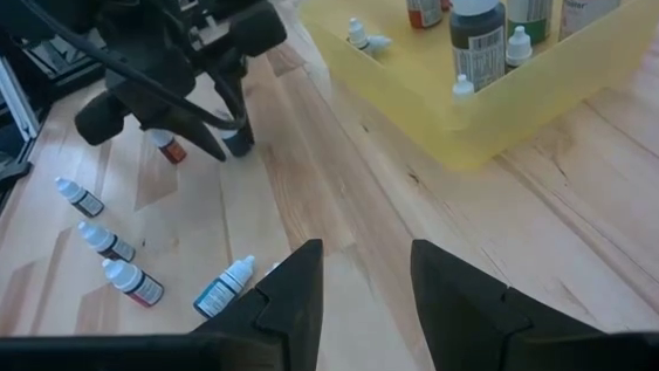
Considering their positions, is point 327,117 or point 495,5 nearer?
point 495,5

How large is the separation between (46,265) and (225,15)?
48.6 centimetres

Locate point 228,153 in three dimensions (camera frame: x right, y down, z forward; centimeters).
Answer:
(-9.9, -3.1, 37.5)

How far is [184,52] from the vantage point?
0.910ft

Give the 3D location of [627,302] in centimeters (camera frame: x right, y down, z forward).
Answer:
(14.3, 5.6, 17.9)

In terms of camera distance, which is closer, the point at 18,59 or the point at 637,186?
the point at 637,186

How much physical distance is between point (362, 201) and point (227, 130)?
131 mm

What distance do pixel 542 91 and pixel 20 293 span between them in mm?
448

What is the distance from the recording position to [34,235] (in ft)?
1.286

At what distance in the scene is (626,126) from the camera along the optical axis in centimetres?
24.4

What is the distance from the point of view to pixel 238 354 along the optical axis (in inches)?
1.58

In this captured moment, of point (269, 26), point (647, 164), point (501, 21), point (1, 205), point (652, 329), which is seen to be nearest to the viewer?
point (652, 329)

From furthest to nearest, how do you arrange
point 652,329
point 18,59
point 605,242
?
point 18,59, point 605,242, point 652,329

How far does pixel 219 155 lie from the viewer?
13.75 inches

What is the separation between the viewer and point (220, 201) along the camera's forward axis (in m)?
0.329

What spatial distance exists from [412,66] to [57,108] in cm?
59.1

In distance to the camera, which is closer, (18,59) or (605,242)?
(605,242)

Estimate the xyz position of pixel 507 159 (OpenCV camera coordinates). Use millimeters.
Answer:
(121, -18, 258)

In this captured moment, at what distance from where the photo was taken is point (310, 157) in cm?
32.9

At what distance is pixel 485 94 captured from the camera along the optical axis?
21.6 centimetres

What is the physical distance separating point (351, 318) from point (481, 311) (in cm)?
16.5

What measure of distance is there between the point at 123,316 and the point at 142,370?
28.7cm

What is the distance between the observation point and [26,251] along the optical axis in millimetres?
379
